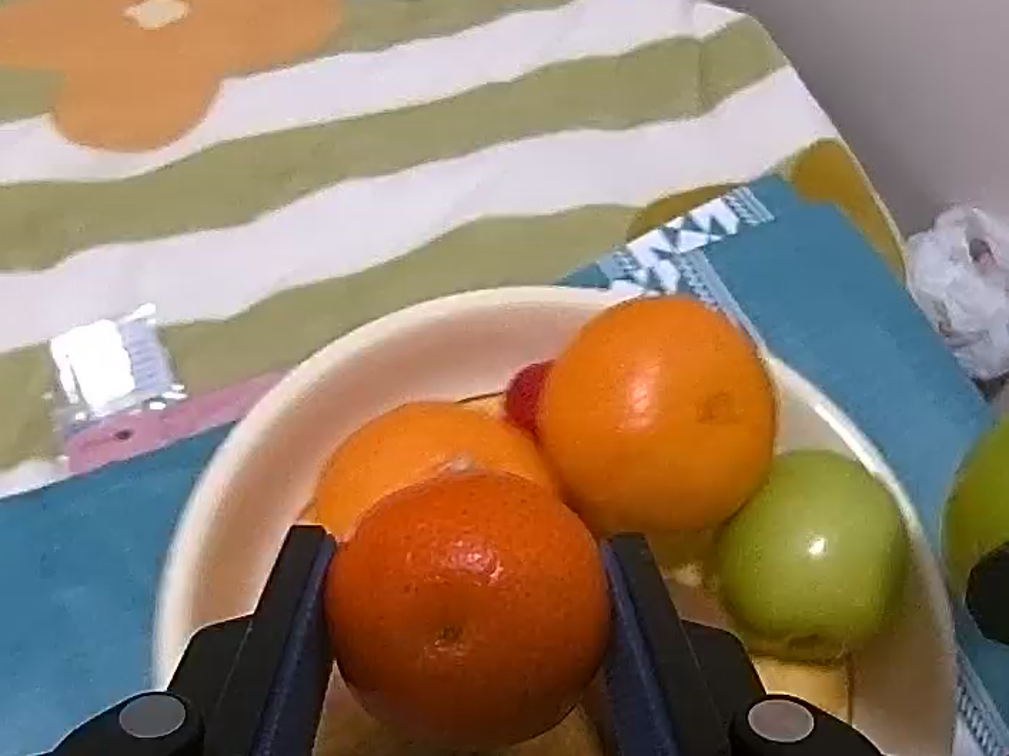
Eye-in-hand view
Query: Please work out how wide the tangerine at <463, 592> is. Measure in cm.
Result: Around 3.3 cm across.
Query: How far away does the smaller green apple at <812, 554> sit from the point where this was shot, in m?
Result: Close to 0.193 m.
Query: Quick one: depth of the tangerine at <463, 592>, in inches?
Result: 3.7 in from the camera.
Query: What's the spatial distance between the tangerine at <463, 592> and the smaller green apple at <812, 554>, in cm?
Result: The distance is about 13.1 cm.
